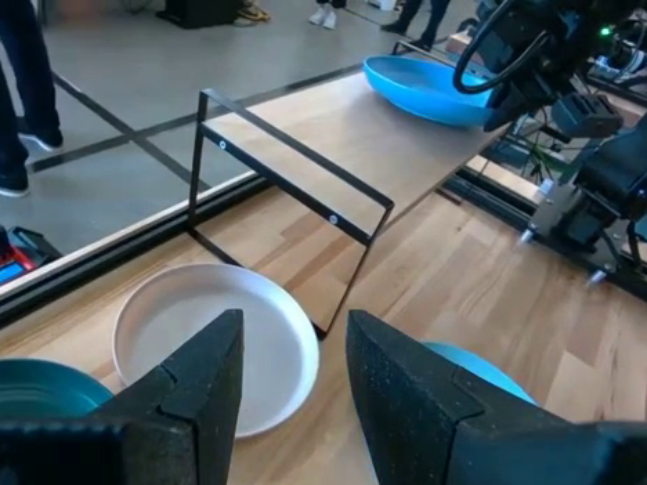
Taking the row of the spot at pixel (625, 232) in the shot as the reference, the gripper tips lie below it.
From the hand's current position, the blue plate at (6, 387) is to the left.
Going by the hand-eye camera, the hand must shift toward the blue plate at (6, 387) down.
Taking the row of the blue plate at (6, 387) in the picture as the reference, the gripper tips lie above it.
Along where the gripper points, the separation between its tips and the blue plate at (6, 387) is 189 mm.
